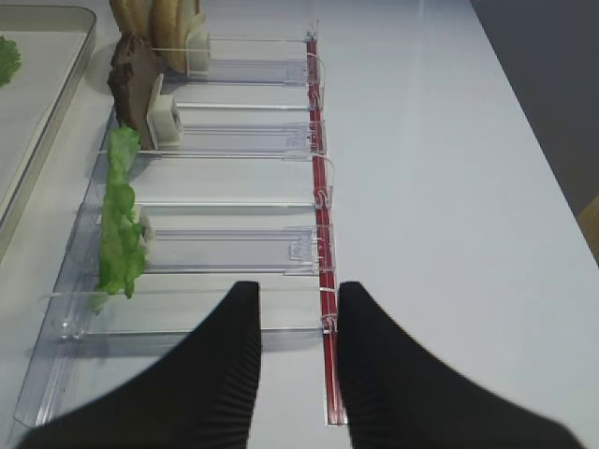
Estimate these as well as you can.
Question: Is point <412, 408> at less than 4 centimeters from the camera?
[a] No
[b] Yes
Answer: a

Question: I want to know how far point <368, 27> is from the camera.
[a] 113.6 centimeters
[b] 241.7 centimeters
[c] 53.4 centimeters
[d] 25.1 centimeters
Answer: c

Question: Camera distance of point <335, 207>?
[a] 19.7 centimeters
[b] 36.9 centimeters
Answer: b

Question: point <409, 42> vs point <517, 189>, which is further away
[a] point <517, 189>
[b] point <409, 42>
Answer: b

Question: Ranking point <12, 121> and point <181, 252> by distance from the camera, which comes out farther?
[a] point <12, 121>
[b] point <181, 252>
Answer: a

